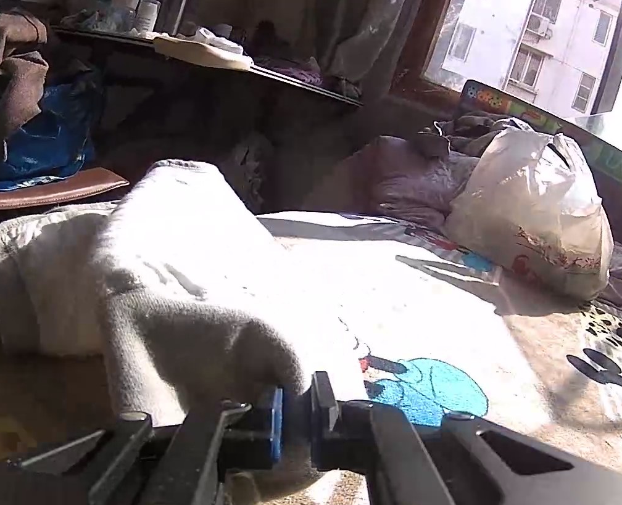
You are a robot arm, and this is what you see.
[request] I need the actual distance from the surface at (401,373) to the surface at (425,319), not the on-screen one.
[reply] about 14.1 centimeters
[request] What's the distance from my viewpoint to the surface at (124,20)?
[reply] about 89.1 centimeters
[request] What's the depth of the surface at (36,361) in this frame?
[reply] about 22.2 centimeters
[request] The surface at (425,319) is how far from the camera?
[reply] about 47.9 centimeters
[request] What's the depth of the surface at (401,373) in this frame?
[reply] about 35.0 centimeters
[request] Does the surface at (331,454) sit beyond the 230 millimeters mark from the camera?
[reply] no
